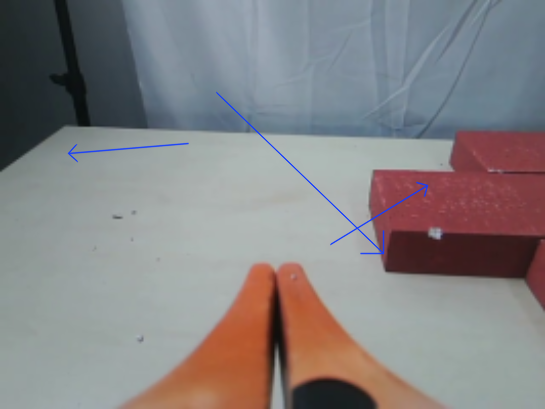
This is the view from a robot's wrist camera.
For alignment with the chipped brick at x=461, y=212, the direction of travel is right.
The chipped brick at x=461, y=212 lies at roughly 40.2 cm from the camera.
